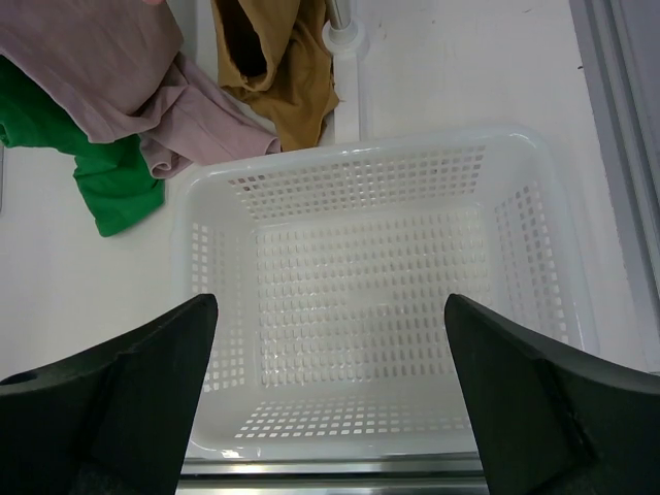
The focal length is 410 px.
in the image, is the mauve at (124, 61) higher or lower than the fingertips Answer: higher
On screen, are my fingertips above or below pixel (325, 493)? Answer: above
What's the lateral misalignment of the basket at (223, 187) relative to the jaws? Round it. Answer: 11 centimeters to the left
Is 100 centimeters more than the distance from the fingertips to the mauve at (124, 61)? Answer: yep
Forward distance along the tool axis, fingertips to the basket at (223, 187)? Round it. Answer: 23 centimeters
